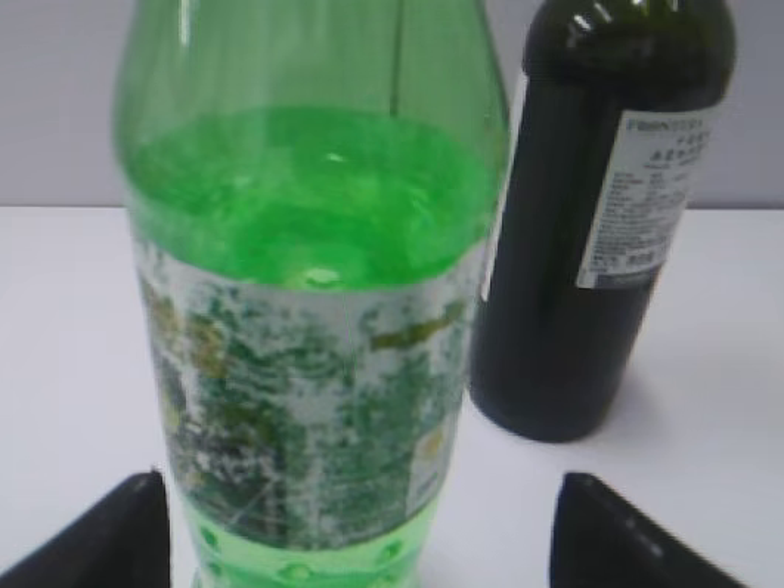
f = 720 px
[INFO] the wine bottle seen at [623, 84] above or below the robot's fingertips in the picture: above
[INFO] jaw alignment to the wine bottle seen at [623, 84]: right 7.2 cm and up 6.6 cm
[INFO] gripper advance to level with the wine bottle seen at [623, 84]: 10.8 cm
